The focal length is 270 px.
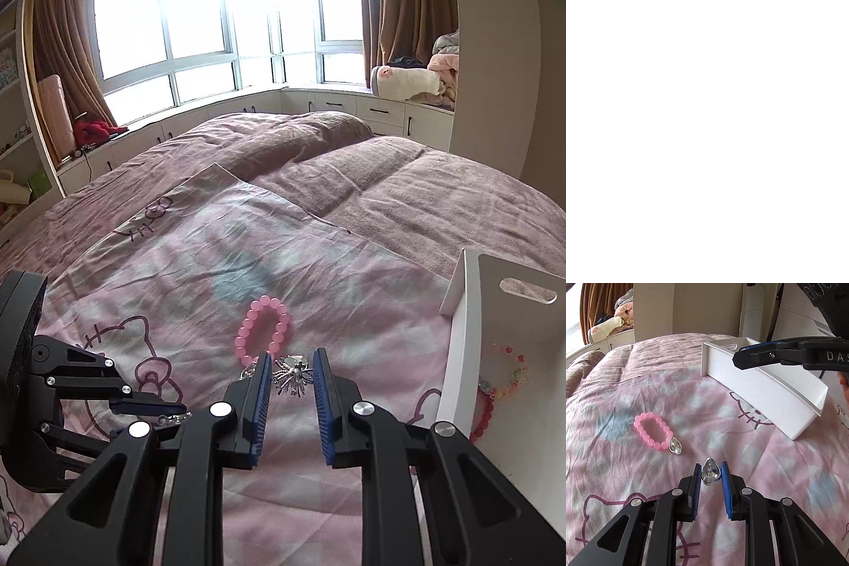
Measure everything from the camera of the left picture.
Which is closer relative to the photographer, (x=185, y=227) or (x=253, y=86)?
(x=185, y=227)

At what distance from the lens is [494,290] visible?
0.214 meters

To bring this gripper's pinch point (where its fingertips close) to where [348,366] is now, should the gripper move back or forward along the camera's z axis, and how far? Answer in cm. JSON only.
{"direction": "forward", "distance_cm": 12.4}

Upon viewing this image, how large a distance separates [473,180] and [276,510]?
71.4 cm

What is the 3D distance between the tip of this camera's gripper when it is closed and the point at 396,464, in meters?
0.079

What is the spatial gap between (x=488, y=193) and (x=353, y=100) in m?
1.465

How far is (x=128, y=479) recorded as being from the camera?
0.146ft

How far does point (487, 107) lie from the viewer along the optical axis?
70.1cm

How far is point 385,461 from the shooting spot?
0.177ft

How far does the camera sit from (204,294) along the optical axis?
0.327m

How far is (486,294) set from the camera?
222 mm

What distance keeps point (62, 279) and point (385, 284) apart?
1.685 ft

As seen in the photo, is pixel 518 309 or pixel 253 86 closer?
pixel 518 309

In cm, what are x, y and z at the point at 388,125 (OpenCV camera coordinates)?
(66.7, -102.3, 141.0)

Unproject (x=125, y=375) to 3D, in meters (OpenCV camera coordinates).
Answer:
(-0.182, 0.104, 0.255)

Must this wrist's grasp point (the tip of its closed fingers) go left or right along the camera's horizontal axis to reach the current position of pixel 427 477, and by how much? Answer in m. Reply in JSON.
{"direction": "right", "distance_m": 0.036}

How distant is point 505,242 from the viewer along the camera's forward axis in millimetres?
341

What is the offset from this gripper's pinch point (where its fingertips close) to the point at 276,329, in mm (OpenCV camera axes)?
(-12, 11, 162)

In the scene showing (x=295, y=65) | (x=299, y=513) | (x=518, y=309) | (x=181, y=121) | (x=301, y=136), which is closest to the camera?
(x=299, y=513)

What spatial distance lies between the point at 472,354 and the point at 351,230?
0.898 ft

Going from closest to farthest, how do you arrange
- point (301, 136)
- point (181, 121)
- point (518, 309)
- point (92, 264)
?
point (518, 309) → point (92, 264) → point (301, 136) → point (181, 121)

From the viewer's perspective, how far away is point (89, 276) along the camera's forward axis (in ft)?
1.176

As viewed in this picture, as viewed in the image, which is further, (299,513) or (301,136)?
(301,136)

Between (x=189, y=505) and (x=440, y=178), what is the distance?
662mm

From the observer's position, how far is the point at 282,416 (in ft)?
0.760

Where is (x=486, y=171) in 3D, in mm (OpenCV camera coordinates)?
(549, -309, 525)

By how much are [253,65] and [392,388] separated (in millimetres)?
3023
